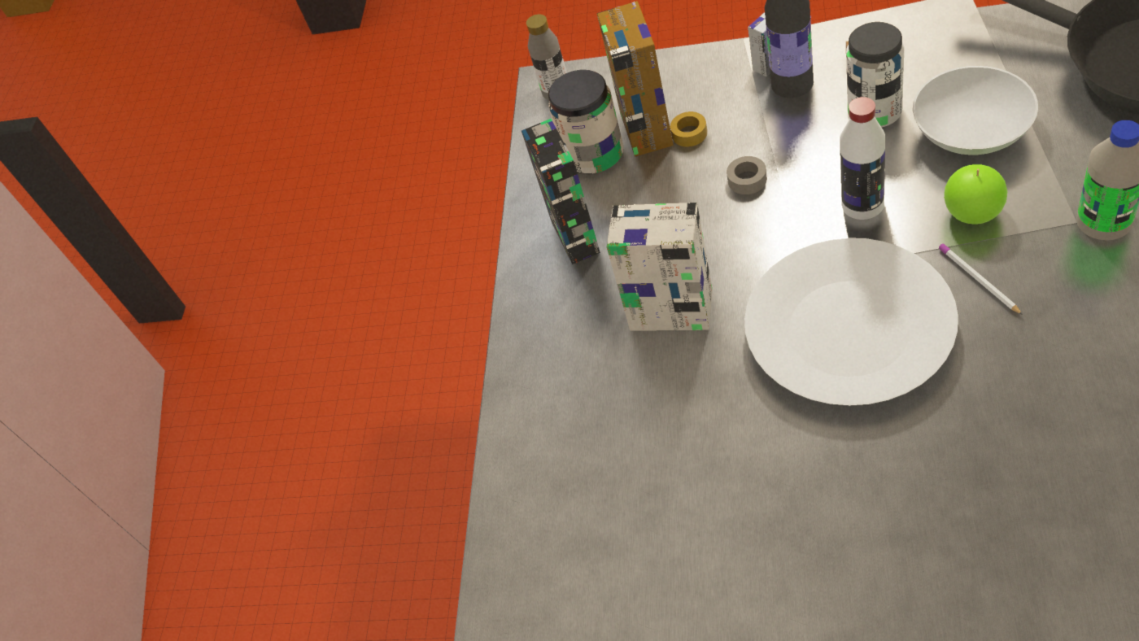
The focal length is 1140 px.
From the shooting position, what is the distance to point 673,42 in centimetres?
284.0

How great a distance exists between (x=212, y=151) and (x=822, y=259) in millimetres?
2015

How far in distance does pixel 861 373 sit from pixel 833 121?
1.379 feet

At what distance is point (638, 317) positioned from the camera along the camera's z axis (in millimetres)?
1406

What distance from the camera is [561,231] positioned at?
1.46 metres

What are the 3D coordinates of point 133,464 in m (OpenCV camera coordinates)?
(-0.874, 0.287, 2.280)

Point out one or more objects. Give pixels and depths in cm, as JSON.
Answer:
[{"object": "bottle", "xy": [1111, 185], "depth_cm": 129.3}, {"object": "plate", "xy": [851, 321], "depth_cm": 136.6}]

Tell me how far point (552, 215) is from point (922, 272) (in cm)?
47.4

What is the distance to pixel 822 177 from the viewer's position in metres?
1.51

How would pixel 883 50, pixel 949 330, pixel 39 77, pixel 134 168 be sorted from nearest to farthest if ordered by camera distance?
pixel 949 330
pixel 883 50
pixel 134 168
pixel 39 77

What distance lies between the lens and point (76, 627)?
6.353ft

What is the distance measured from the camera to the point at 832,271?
1411mm

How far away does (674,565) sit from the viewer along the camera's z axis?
4.041 ft

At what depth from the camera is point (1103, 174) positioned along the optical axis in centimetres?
129.0

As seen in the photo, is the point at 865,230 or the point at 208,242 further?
the point at 208,242

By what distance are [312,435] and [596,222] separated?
1.04m

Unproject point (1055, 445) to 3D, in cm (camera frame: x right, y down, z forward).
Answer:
(52.2, 13.4, 122.3)

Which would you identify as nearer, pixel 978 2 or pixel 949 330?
pixel 949 330
